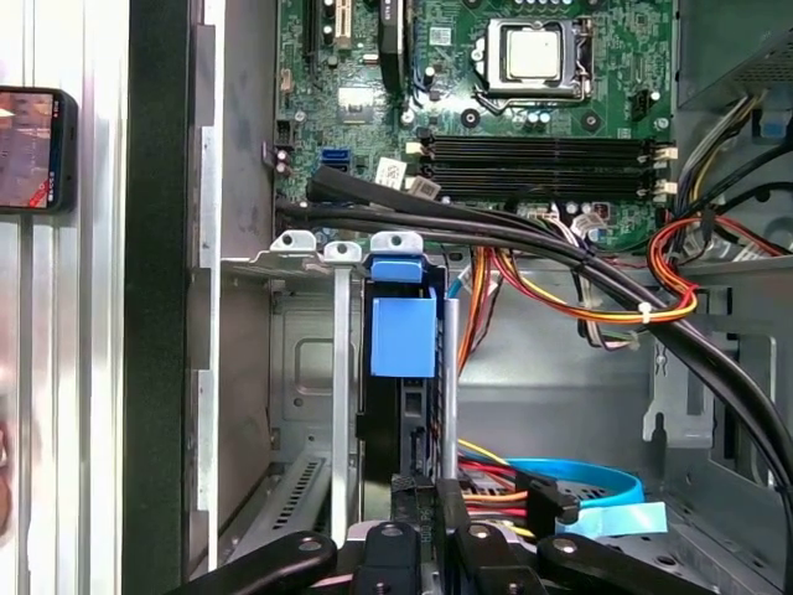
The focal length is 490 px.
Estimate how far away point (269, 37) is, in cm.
29.3
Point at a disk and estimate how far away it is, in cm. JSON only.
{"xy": [403, 373], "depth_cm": 16.1}
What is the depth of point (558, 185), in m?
0.295
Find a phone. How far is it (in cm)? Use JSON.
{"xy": [36, 149], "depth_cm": 30.6}
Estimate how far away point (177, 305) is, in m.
0.146
